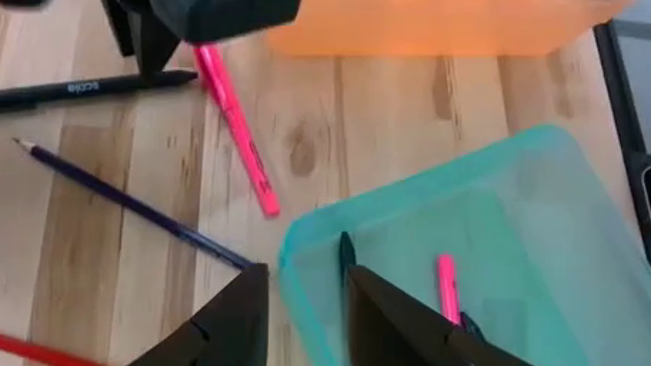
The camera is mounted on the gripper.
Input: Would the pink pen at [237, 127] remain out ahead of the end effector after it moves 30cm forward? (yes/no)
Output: no
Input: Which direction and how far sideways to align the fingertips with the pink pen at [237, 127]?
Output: 0.033m to the left
